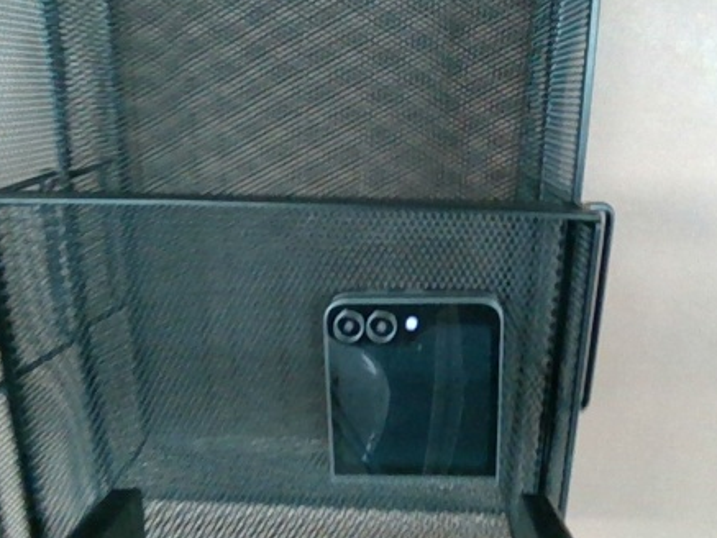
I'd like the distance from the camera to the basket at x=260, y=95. 36.9 cm
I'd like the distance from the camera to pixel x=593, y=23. 23.2 cm
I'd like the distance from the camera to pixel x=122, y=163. 38.4 cm
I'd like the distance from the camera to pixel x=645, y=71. 35.5 cm
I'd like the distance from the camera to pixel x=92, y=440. 36.0 cm
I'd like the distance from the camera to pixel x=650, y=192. 37.2 cm
